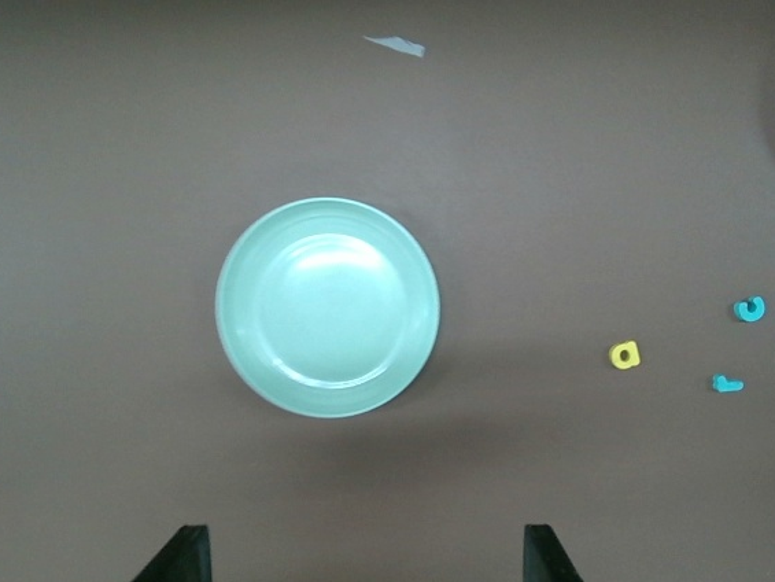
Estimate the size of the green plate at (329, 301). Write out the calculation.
True span ≈ 19.8 cm
Edges: (216, 307), (438, 307)
Span in pixels = 438 - 216 = 222 px
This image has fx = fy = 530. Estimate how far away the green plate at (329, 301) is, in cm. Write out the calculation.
Distance from the camera = focal length · true span / span in pixels = 530 · 19.8 / 222 = 47.3 cm
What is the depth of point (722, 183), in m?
0.492
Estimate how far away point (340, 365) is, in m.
0.500
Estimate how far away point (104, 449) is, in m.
0.513
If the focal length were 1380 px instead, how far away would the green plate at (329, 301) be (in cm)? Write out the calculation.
Distance from the camera = focal length · true span / span in pixels = 1380 · 19.8 / 222 = 123.1 cm
